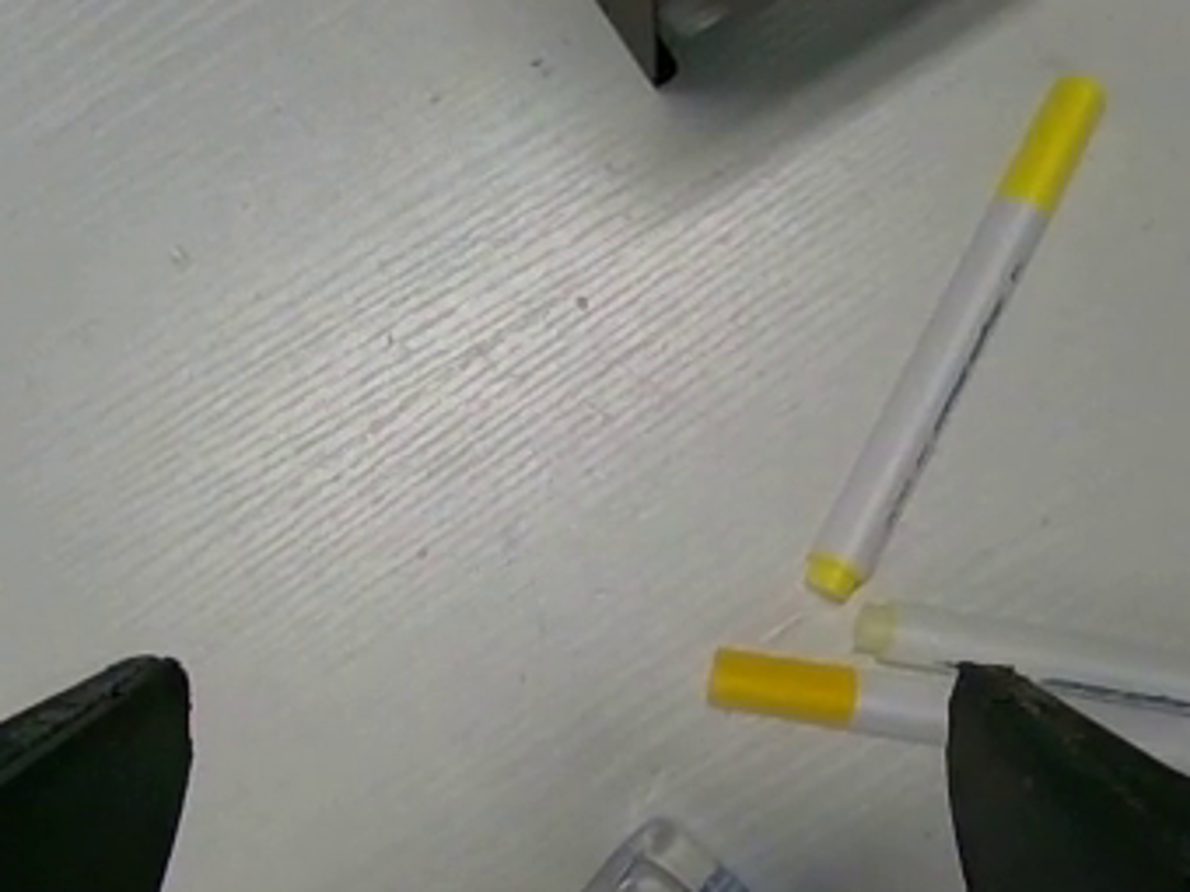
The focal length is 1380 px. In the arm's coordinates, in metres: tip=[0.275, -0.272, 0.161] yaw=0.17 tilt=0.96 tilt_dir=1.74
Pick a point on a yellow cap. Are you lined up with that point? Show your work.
Yellow cap: at (1037, 176)
Where the gripper would land if lowered vertically: (589, 664)
Gap right in the picture: about 0.096 m
Gap up in the picture: about 0.104 m
Picture right, in the arm's axes = (cos(yaw), sin(yaw)) = (cos(0.17), sin(0.17)) = (0.986, 0.169)
Picture up, in the arm's axes = (-sin(yaw), cos(yaw)) = (-0.169, 0.986)
Move = gap right * picture right + gap up * picture up = 0.096 * (0.986, 0.169) + 0.104 * (-0.169, 0.986) = (0.077, 0.119) m
New position = tip + move = (0.275, -0.272) + (0.077, 0.119) = (0.352, -0.153) m
Distance to move = sqrt(0.077^2 + 0.119^2) = 0.142 m
Lined up (within 0.02 m)? 0.142 >= 0.02, so no
